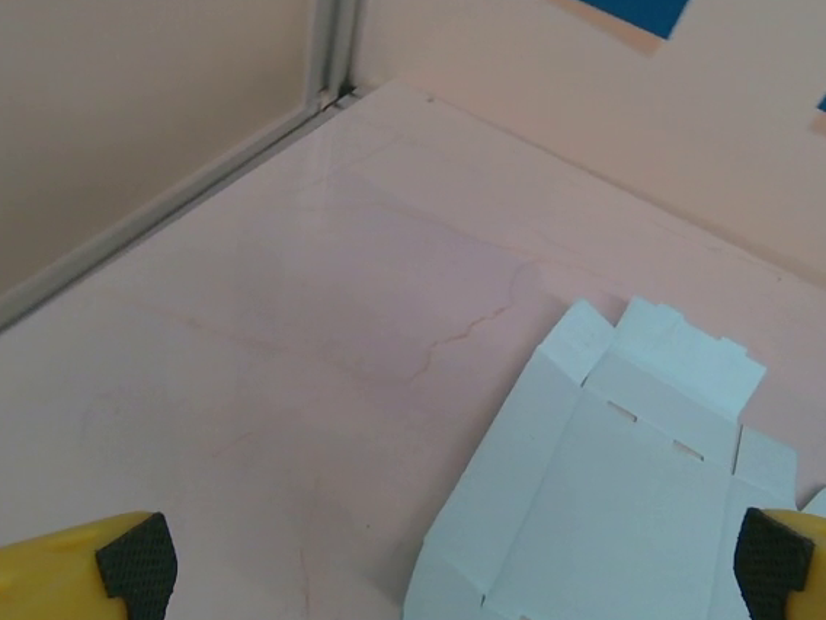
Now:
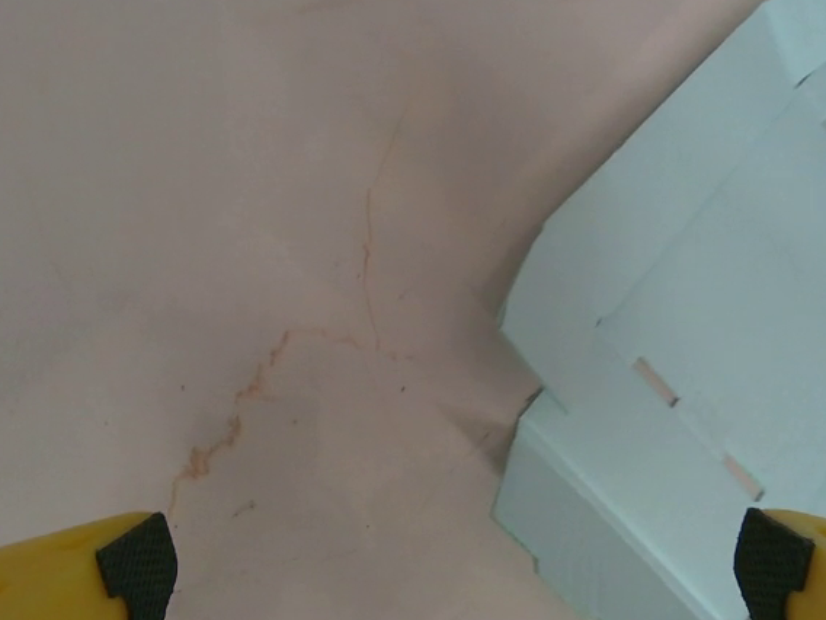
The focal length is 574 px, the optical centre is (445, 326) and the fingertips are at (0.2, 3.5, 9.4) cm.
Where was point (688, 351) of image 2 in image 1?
[557, 600]
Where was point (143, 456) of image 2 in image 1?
out of view
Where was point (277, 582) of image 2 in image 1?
out of view
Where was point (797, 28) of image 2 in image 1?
[566, 353]
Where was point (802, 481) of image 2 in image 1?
out of view
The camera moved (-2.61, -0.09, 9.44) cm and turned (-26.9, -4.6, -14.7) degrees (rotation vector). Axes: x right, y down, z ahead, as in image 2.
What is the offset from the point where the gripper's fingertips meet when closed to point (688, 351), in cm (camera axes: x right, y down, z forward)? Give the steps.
Same point in image 1: (557, 600)
Lens distortion: small
Without the rotation = (557, 600) rotated by (26.9, 4.6, 14.7) degrees = (557, 339)
Parallax in x = 557 - 688 = -131 px
Pixels from centre = 557 - 445 = 112 px
Depth = (focal length * move right - pixels from centre * move ahead) / parallax = (574 * (-2.61) - 112 * 9.44) / (-131) = (-1498.14 - 1057.28) / (-131) = -2555.42 / (-131) = 19.5 cm
Right of the camera = (x - centre x) * depth / focal length = (688 - 445) * 19.5 / 574 = 8.3 cm
Down from the camera = (y - centre y) * depth / focal length = (351 - 326) * 19.5 / 574 = 0.8 cm
From the fingertips = (right, down, depth) - fingertips = (8.3, 0.8, 19.5) - (0.2, 3.5, 9.4) = (8.1, -2.7, 10.1) cm
Would closing now pinch that exact spot? no
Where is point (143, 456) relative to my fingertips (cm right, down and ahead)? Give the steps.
Same point in image 1: out of view, so can't triangulate
Depth by eye: about 14.0 cm
Right of the camera = (x - centre x) * depth / focal length = (143 - 445) * 14.0 / 574 = -7.4 cm
Down from the camera = (y - centre y) * depth / focal length = (456 - 326) * 14.0 / 574 = 3.2 cm
From the fingertips = (right, down, depth) - fingertips = (-7.4, 3.2, 14.0) - (0.2, 3.5, 9.4) = (-7.6, -0.3, 4.6) cm
Would closing now pinch that exact spot? no
